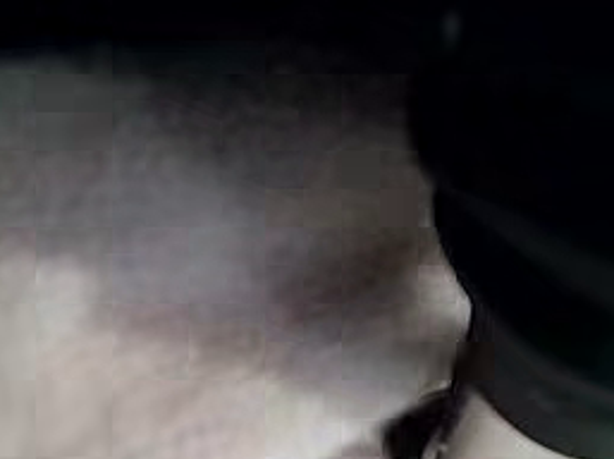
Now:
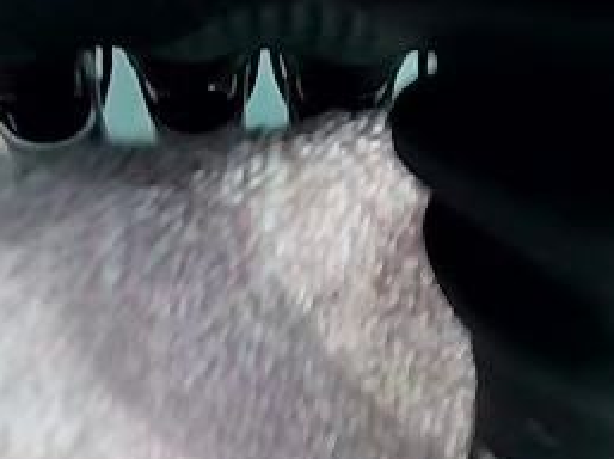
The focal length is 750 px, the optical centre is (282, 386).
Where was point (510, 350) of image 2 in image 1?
on the gripper
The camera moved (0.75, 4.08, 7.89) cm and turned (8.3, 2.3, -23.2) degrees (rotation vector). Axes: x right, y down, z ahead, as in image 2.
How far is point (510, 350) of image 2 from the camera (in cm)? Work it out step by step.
Match in image 1: it moves with the camera, so can't triangulate
Depth ≈ 6.7 cm
